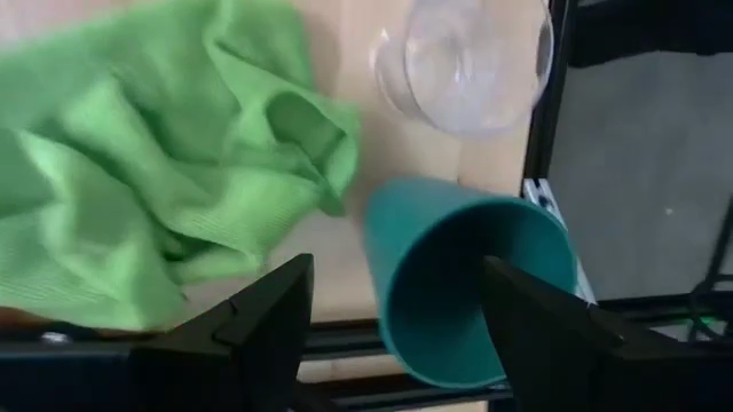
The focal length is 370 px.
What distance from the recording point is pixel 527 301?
0.256 feet

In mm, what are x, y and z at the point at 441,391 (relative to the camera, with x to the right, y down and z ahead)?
(60, 152, 306)

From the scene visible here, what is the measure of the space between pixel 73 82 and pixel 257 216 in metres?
0.115

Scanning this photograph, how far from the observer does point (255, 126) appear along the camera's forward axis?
0.203 metres

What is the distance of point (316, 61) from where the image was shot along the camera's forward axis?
0.232 metres

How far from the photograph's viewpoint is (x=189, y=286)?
0.804 ft

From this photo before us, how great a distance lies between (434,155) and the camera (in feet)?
0.888

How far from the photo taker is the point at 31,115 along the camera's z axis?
7.69 inches

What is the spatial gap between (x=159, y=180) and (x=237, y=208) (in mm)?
41

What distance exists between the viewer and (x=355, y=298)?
0.929 feet

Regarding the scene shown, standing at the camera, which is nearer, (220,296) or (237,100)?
(237,100)

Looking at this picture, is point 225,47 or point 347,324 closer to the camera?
point 225,47

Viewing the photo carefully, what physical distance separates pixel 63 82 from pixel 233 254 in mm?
124

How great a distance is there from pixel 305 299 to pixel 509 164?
233mm

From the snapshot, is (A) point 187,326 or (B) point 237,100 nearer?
(A) point 187,326

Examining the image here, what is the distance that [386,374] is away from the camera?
301mm

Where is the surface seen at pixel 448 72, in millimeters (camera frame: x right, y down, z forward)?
(55, -94, 255)
